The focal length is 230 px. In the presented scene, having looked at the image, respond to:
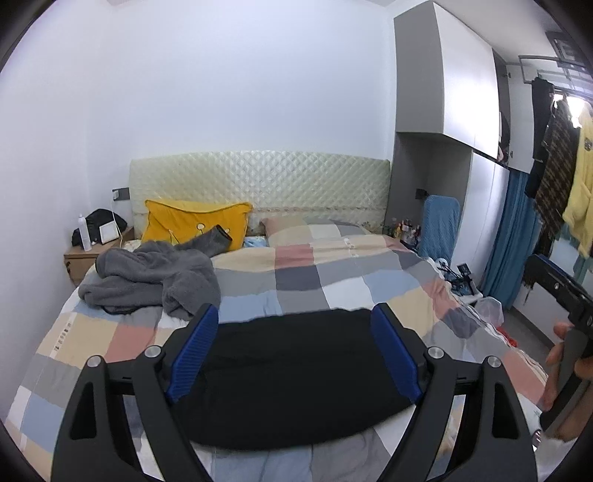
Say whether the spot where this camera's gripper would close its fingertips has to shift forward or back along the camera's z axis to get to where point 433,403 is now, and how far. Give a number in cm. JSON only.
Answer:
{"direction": "back", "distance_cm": 8.1}

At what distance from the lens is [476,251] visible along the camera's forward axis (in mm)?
1430

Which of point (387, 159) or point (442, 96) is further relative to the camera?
point (387, 159)

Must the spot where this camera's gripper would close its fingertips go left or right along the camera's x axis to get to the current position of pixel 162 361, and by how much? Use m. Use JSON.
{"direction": "left", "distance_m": 0.051}

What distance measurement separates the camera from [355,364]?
37.8cm

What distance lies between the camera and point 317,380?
0.342m

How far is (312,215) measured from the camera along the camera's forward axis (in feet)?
4.692

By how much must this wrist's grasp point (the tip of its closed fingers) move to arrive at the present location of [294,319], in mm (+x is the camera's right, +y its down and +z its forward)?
(-4, 134, 369)

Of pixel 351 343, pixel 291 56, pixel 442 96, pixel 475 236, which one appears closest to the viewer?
pixel 351 343

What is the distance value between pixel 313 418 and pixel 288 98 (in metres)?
1.514

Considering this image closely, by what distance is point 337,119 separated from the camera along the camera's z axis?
133.6cm

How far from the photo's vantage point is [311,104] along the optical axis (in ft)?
4.153

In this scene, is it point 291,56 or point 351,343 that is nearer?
point 351,343

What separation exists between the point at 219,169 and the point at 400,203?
1.282 meters

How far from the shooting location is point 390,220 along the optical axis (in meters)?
1.604

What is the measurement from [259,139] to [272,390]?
1.312 metres

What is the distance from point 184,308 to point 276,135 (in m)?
1.110

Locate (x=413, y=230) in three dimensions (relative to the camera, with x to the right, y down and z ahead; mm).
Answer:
(934, -114, 1645)

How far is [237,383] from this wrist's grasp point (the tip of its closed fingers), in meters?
0.298

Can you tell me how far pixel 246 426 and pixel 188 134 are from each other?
143.5 centimetres

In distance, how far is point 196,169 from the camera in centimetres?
119.3

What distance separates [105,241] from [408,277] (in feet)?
5.502

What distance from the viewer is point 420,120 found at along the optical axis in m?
1.130

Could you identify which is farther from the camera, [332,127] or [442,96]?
[332,127]

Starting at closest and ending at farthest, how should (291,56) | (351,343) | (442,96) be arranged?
(351,343) < (442,96) < (291,56)

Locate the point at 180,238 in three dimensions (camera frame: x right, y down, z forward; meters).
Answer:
(-0.614, -0.029, 1.104)

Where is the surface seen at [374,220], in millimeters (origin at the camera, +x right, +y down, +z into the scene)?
(553, -171, 1553)
